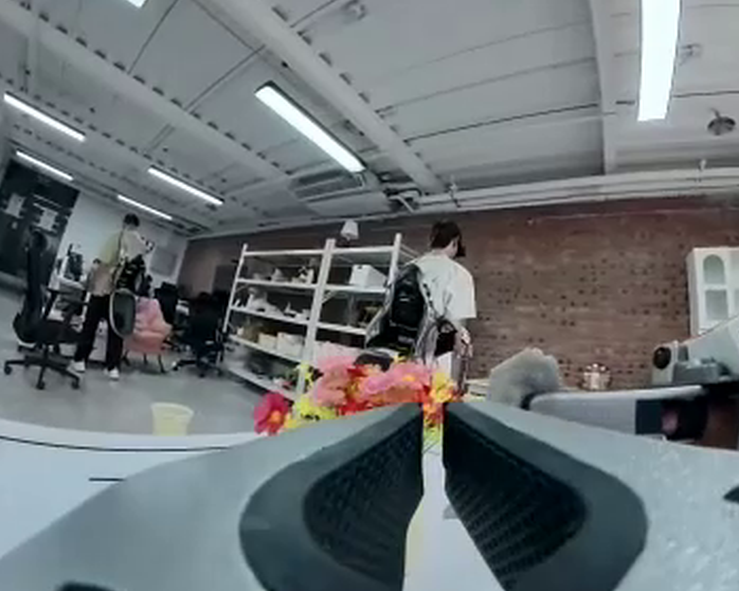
Q1. Would the flowers seen at [358, 386] be farther from the viewpoint than the spot at pixel [452, 94]?
A1. No.

Q2. Depth to the spot at pixel [257, 22], please. (Unit: m)
A2. ~1.66 meters.

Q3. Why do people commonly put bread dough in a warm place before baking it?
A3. Warmth helps the yeast become active so that the dough rises.

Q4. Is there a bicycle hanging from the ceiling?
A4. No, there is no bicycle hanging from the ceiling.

Q5. Which sits in front relative to the camera, the spot at pixel [564, 94] or the spot at pixel [197, 373]?
A5. The spot at pixel [564, 94].

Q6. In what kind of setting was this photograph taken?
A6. It was taken in an indoor workspace with a brick wall and long ceiling lights.

Q7. Estimate how far from the lens the spot at pixel [204, 359] is. (Unit: m)
A7. ~4.83 meters.

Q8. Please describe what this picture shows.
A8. The picture shows colourful flowers just beyond the dark-padded jaws of a gripper, with two people, white shelving and office chairs in the room behind.

